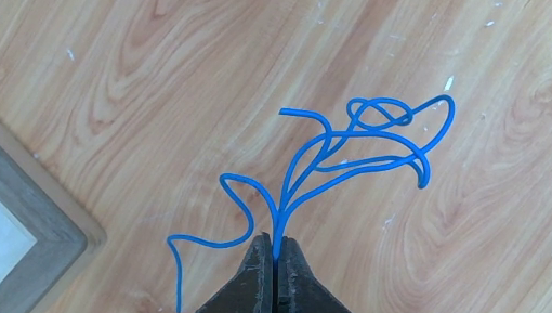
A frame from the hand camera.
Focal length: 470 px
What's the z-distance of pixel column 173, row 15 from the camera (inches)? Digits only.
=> 11.0
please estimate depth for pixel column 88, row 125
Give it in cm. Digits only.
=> 28.1
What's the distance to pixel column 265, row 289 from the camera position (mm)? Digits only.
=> 98
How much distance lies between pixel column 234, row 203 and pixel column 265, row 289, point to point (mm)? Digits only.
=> 168
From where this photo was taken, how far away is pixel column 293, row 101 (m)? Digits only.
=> 0.265
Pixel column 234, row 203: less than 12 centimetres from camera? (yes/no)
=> No.
